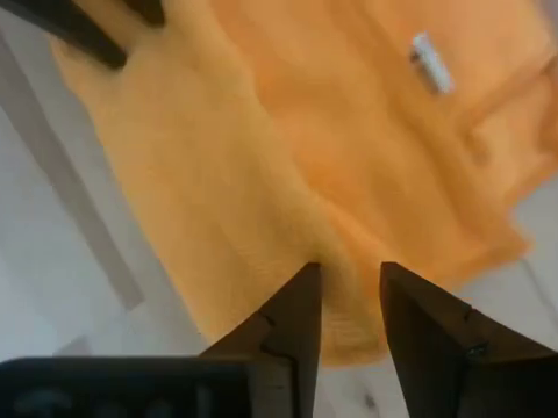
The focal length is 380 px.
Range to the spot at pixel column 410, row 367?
7.9 centimeters
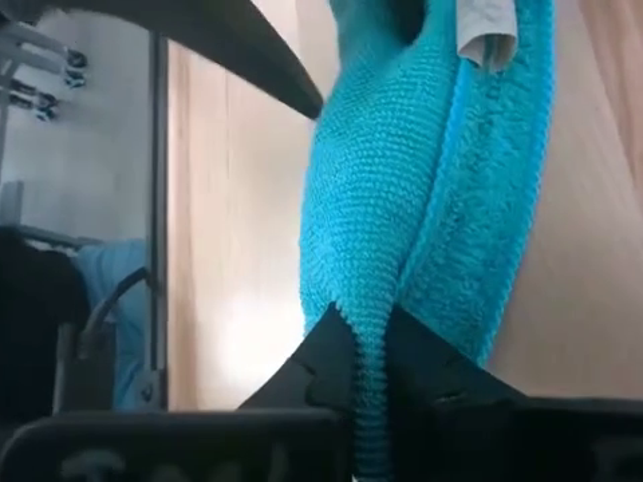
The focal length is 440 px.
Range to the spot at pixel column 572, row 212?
8.5 centimeters
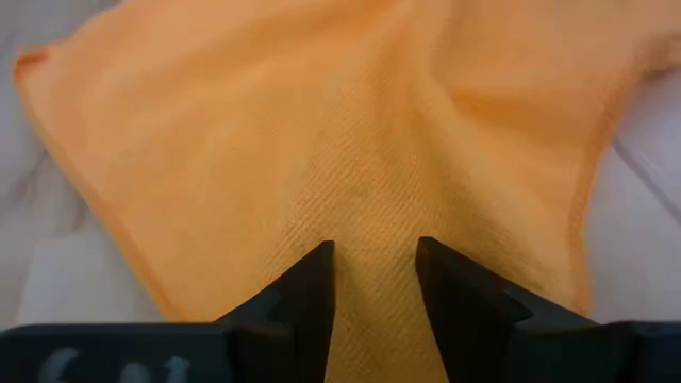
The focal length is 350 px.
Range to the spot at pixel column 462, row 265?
8.3 centimeters
